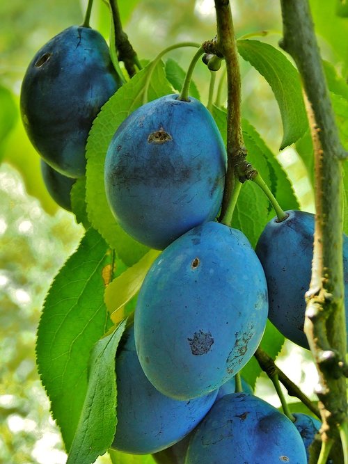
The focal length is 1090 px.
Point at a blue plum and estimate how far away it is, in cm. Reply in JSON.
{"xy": [200, 311], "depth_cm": 26.5}
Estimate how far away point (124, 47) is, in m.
0.356
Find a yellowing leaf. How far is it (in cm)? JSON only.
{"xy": [128, 282], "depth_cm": 31.6}
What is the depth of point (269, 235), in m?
0.293
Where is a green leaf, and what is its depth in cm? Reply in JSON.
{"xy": [72, 330], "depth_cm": 34.9}
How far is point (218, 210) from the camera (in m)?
0.292
